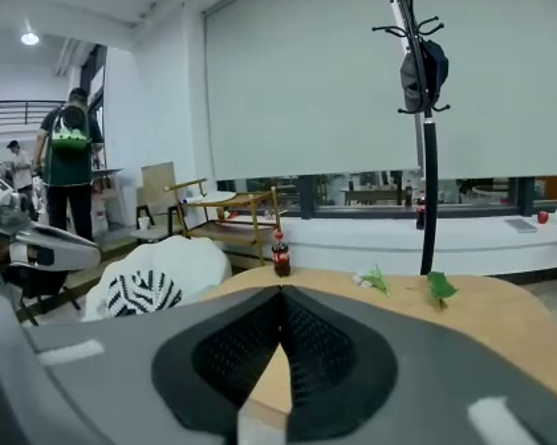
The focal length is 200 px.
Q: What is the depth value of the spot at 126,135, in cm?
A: About 223.6 centimetres from the camera.
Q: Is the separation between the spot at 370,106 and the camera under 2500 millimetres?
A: Yes.
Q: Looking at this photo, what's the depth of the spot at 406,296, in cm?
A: I'd say 53.6 centimetres.
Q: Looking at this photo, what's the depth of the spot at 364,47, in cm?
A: Its depth is about 96.6 centimetres.
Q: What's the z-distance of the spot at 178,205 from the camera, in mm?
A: About 1324 millimetres.
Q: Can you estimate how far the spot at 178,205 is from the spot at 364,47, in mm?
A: Approximately 1703 millimetres.
